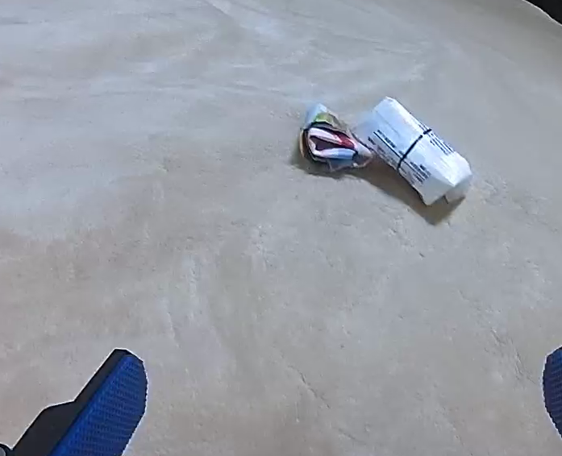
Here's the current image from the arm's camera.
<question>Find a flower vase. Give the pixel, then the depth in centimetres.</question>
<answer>not in view</answer>
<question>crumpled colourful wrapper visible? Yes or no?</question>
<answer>yes</answer>
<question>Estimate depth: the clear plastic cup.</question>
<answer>not visible</answer>
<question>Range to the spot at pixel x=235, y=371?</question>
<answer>19.4 centimeters</answer>
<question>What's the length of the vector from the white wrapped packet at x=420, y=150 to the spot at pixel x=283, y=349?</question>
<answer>16.6 centimeters</answer>
